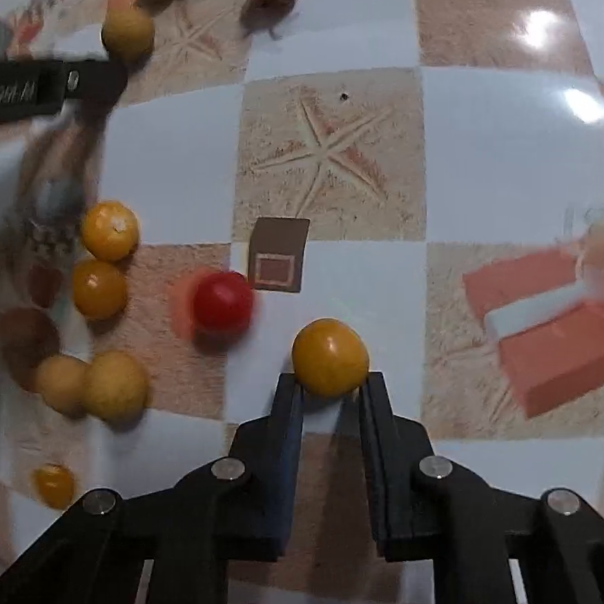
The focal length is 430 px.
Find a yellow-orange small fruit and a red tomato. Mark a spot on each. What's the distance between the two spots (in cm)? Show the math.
Yellow-orange small fruit: at (330, 357), depth ≈ 10.7 cm
Red tomato: at (223, 300), depth ≈ 11.6 cm
Offset in the image plane ≈ 3.3 cm
Depth offset = 11.6 - 10.7 = 0.9 cm
Distance = √(offset in the image plane² + depth offset²) = √(3.3² + 0.9²) = 3.4 cm
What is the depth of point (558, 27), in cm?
11.5
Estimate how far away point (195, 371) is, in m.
0.134
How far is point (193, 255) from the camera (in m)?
0.138
